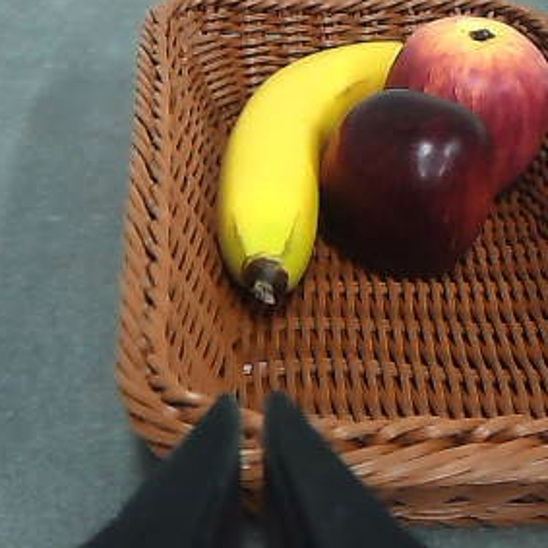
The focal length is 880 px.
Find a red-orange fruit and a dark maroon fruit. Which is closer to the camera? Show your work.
Red-orange fruit: at (481, 82), depth: about 33.9 cm
Dark maroon fruit: at (407, 181), depth: about 30.0 cm
Depths: 30.0 < 33.9
Closer to the camera: dark maroon fruit
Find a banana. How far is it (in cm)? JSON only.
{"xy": [281, 157], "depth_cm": 32.1}
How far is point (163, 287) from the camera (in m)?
0.23
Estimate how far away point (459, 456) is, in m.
0.19
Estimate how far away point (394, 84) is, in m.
0.36
